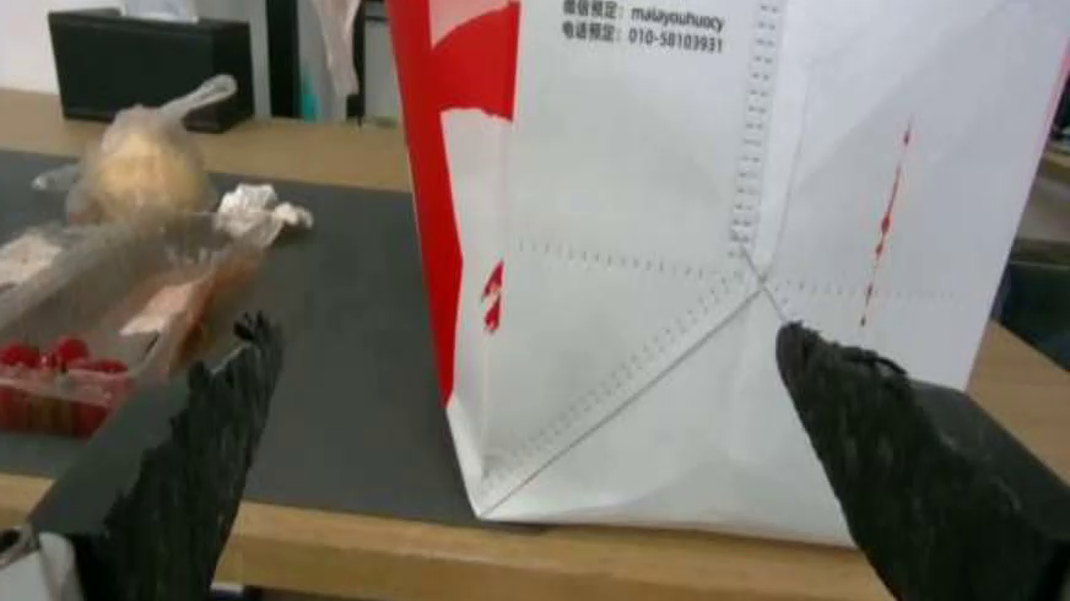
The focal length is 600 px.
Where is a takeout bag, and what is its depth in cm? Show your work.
Location: (727, 217)
Edge pixels: (417, 222), (1019, 222)
Size in pixels = 1019 − 417 = 602 px
Physical size ≈ 23.8 cm
Distance from the camera = focal length × physical size ÷ size in pixels = 600 × 23.8 ÷ 602 = 23.7 cm
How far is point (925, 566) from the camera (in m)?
0.087
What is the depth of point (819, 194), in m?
0.217
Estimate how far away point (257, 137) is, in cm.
71.6
